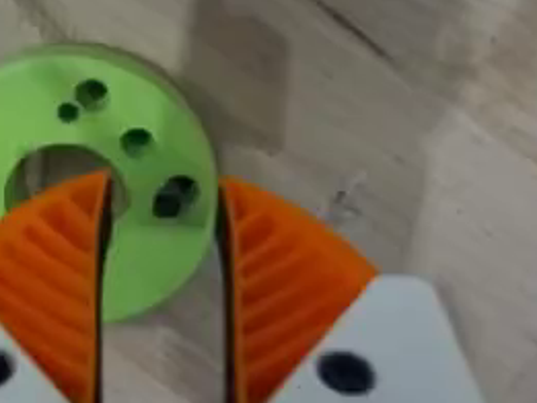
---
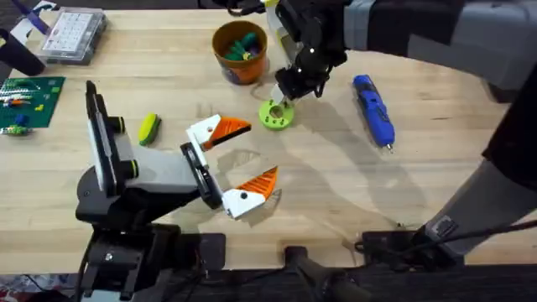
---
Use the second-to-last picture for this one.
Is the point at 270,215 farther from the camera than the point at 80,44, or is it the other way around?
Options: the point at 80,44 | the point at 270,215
the point at 80,44
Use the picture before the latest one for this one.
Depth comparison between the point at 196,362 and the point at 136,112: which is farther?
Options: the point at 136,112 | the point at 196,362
the point at 196,362
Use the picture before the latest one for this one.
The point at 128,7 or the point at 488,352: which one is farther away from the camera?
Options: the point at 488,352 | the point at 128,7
the point at 488,352
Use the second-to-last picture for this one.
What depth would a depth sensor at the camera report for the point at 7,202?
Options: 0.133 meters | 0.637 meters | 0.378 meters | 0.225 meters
0.225 meters
